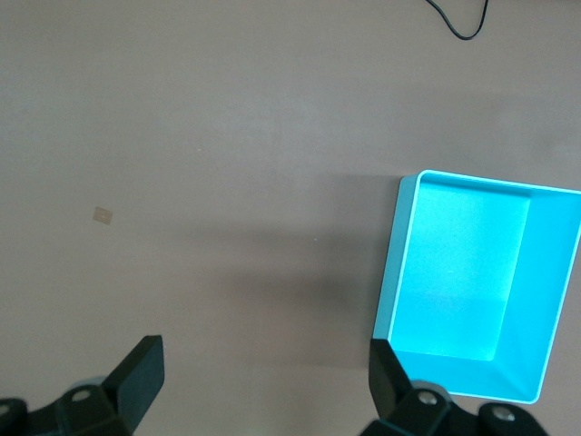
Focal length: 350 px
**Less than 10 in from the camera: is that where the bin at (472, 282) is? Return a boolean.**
False

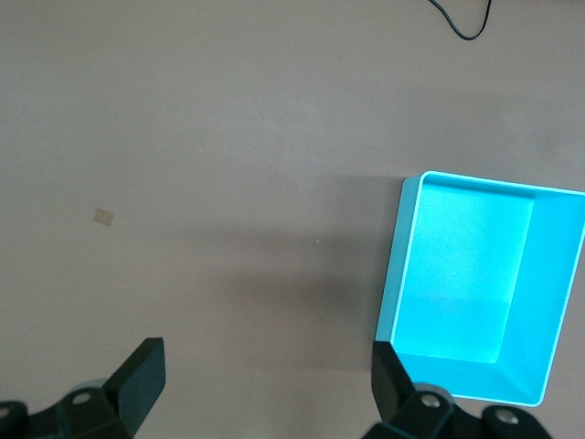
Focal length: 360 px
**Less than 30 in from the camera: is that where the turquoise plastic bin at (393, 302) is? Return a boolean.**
True

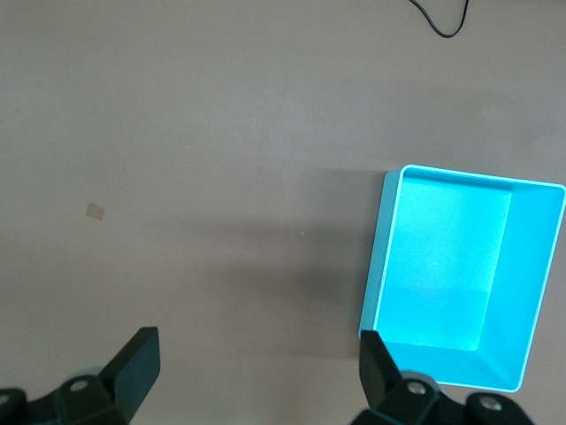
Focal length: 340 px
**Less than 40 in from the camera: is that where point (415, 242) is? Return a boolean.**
True

